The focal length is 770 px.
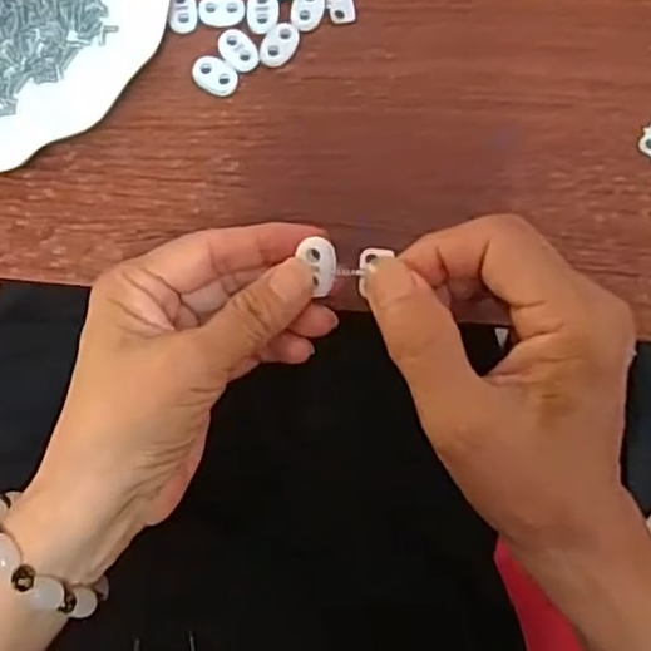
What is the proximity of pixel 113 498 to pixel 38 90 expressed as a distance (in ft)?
0.653

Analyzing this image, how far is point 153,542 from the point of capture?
0.402 m

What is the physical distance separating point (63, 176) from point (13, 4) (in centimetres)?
9.0

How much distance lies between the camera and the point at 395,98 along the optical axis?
0.376 m

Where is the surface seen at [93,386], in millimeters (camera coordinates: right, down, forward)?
(-83, 22, 264)

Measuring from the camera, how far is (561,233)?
0.371 metres

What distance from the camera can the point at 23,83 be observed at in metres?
0.339

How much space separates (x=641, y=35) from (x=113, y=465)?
0.310m

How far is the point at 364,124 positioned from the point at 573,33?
0.343ft

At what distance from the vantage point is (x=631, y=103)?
1.242 feet

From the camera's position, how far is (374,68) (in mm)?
375

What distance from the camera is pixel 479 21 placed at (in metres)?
0.376

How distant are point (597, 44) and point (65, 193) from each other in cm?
25.9

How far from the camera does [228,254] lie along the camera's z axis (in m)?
0.290

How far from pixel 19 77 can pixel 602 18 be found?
0.277 m

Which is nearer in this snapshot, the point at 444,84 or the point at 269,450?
the point at 444,84

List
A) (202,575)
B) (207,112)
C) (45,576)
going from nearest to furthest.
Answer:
(45,576) < (207,112) < (202,575)

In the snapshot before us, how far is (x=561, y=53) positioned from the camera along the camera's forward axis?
1.241 feet

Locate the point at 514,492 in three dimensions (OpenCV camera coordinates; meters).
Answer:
(0.057, 0.052, 0.268)

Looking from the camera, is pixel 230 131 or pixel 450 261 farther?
pixel 230 131

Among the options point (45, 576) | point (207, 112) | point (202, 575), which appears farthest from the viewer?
point (202, 575)

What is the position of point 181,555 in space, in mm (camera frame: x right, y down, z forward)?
(-78, 120, 407)
